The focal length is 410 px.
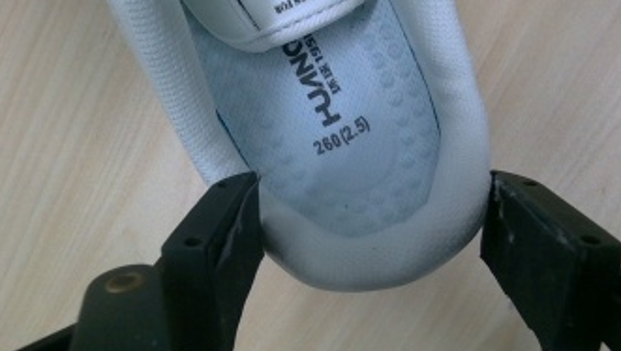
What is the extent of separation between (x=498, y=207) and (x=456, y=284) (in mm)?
109

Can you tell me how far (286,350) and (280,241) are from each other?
0.121 meters

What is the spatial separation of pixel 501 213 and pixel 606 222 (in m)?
0.127

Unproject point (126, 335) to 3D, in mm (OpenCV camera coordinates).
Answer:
(-25, 22, 57)

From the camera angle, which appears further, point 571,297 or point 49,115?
point 49,115

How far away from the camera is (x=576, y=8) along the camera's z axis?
16.6 cm

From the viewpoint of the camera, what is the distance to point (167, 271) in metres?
0.069

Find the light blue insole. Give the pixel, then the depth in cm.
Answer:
(359, 107), 12.9 cm

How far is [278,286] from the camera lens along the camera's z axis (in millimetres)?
196

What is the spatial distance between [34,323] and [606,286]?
250mm

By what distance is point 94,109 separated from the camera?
0.194 metres

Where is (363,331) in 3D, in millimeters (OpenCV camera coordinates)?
(26, 75, 194)

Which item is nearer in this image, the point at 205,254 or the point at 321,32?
the point at 205,254

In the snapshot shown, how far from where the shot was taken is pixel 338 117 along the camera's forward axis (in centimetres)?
13.0

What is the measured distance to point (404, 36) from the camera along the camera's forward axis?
0.118 metres

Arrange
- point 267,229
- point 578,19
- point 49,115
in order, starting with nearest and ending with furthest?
point 267,229 → point 578,19 → point 49,115

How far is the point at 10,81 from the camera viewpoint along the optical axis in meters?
0.194

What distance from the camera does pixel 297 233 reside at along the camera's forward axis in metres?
0.100
